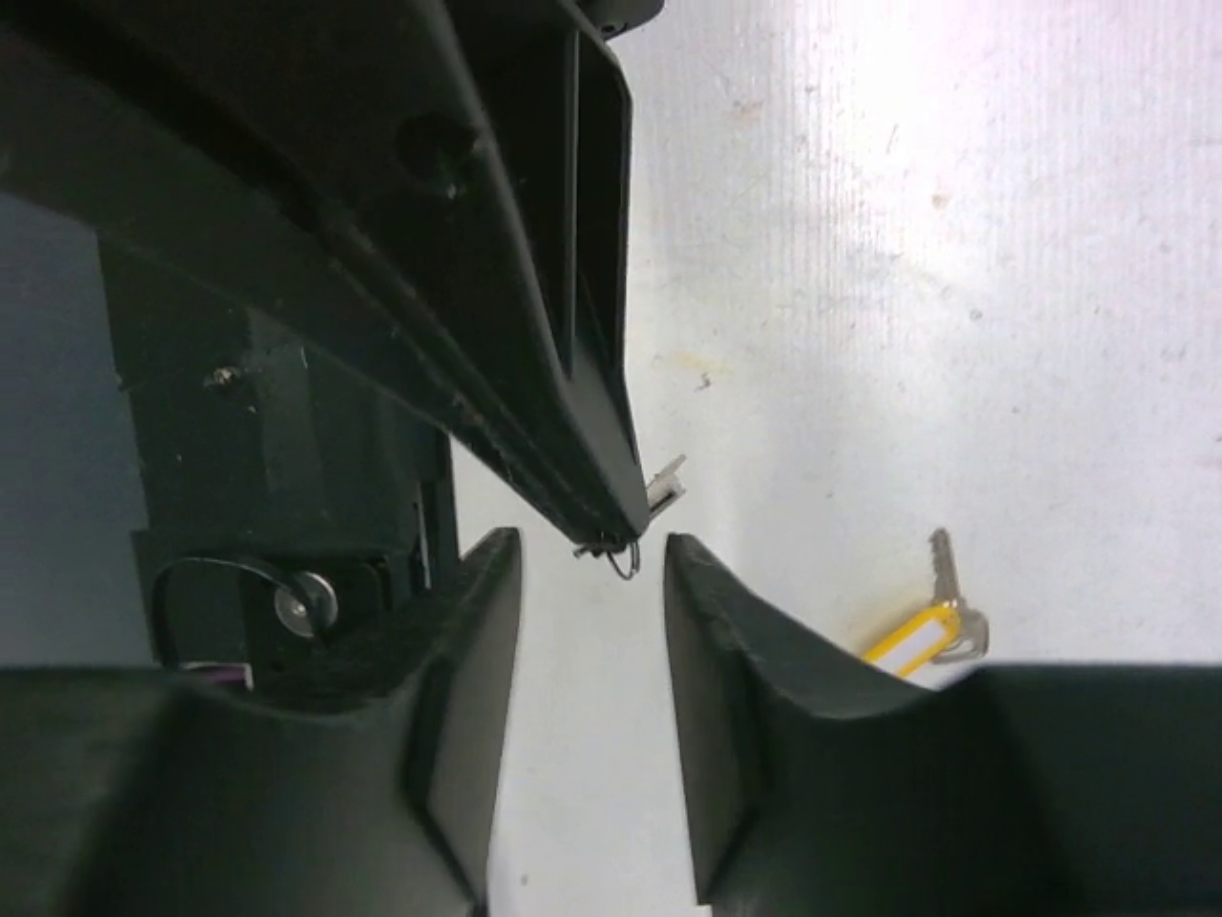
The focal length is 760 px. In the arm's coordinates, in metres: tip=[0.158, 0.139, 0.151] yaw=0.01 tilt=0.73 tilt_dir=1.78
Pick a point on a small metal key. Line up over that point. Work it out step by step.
Small metal key: pixel (969, 644)
Going straight down, the gripper lands at: (666, 443)
Error right in the picture ≈ 0.120 m
Error up in the picture ≈ -0.075 m
Picture right, in the arm's axes = (cos(yaw), sin(yaw)) = (cos(0.01), sin(0.01)) = (1.000, 0.010)
Picture up, in the arm's axes = (-sin(yaw), cos(yaw)) = (-0.010, 1.000)
Move = error right × picture right + error up × picture up = 0.120 × (1.000, 0.010) + (-0.075) × (-0.010, 1.000) = (0.121, -0.074) m
New position = tip + move = (0.158, 0.139) + (0.121, -0.074) = (0.279, 0.065) m
Length of the move = √(0.121² + (-0.074)²) = 0.142 m
Lined up before moving (within 0.02 m)? 0.142 ≥ 0.02, so no
